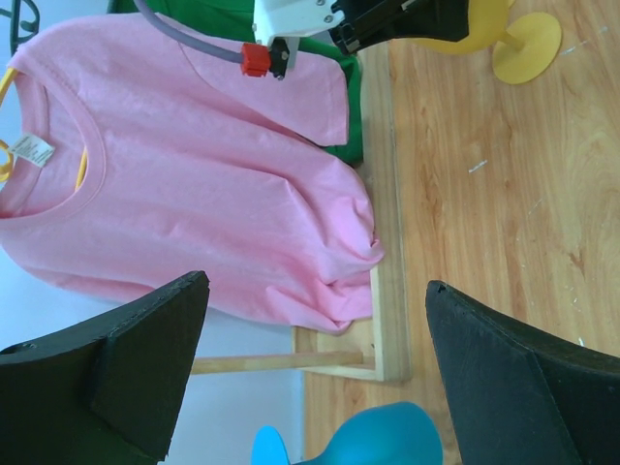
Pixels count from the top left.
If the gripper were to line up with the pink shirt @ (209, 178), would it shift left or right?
I'm going with left.
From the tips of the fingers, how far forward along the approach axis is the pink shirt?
275 millimetres ahead.
